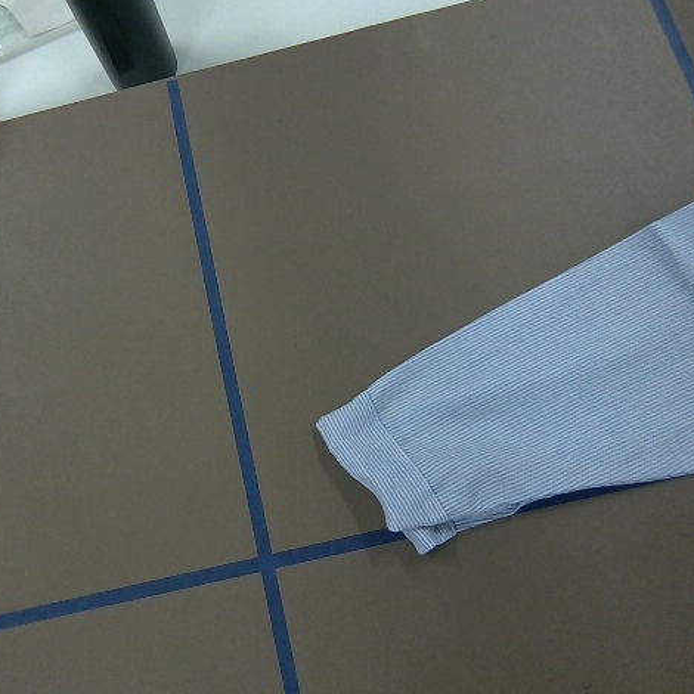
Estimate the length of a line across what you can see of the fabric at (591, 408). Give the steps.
True span ≈ 14.6 cm
Edge pixels: (533, 292), (629, 483)
Span in the image = √((629 - 533)² + (483 - 292)²) = 214 px
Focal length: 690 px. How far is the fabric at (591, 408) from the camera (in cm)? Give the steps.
Depth = focal length × true span / span in the image = 690 × 14.6 / 214 = 47.1 cm
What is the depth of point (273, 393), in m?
0.50
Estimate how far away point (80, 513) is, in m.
0.49
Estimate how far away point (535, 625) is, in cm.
44.5
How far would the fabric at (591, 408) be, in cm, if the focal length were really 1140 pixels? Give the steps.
Depth = focal length × true span / span in the image = 1140 × 14.6 / 214 = 77.8 cm
